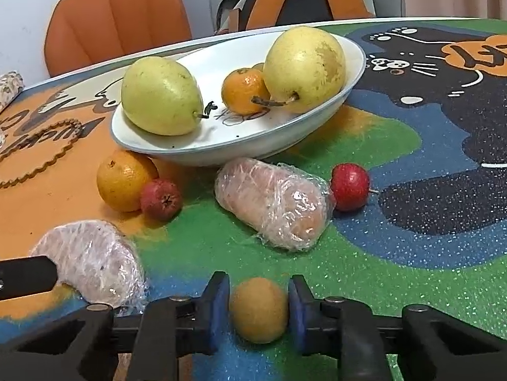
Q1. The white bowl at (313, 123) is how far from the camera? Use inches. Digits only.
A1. 9.0

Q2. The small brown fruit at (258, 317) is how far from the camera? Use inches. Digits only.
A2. 5.2

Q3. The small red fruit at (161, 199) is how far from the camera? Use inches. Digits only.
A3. 9.0

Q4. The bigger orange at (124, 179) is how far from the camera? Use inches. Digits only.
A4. 9.3

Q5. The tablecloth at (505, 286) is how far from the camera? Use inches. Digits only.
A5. 5.6

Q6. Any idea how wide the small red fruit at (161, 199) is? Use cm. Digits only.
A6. 2.7

